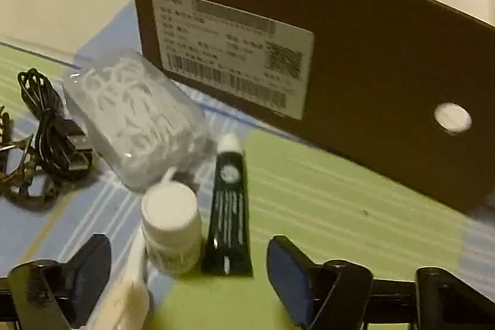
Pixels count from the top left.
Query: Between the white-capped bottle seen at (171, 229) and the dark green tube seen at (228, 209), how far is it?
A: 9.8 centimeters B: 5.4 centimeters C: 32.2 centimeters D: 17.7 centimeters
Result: B
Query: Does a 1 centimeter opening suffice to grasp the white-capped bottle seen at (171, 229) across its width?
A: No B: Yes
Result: A
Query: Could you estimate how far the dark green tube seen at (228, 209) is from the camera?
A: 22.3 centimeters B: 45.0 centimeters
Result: A
